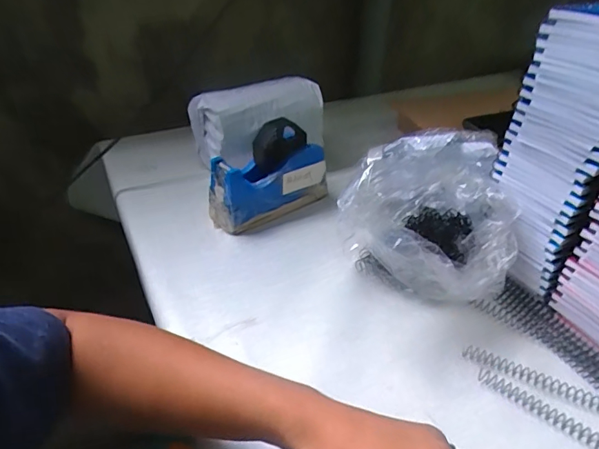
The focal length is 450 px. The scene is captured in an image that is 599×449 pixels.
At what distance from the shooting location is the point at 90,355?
1.003 feet

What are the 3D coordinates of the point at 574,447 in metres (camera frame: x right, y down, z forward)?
(0.224, 0.182, 0.371)

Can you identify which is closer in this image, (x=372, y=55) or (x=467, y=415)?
(x=467, y=415)

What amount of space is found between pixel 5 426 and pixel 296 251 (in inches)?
14.31

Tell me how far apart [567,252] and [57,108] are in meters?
0.833

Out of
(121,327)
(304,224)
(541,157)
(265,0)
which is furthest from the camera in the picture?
(265,0)

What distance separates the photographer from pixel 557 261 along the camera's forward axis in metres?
0.447

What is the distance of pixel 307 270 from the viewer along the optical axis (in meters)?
0.528

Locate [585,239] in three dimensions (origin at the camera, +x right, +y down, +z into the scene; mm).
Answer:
(265, 14, 421)

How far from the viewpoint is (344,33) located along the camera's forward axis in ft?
3.156

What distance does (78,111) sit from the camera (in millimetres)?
829

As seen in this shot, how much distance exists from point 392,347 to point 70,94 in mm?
703

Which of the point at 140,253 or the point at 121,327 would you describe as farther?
the point at 140,253

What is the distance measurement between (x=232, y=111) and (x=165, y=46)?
0.255 meters

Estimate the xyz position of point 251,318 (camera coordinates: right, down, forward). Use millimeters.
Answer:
(-49, 97, 467)

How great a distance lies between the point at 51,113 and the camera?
0.829m

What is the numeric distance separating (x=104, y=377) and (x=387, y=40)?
3.171ft

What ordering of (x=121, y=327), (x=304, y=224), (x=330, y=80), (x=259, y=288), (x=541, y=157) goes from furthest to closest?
(x=330, y=80), (x=304, y=224), (x=259, y=288), (x=541, y=157), (x=121, y=327)

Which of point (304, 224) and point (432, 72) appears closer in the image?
point (304, 224)

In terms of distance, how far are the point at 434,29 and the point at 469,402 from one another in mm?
946

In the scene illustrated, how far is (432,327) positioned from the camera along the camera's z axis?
0.464 metres

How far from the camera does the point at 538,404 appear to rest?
0.399 meters

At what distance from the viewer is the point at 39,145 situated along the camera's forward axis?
0.804m
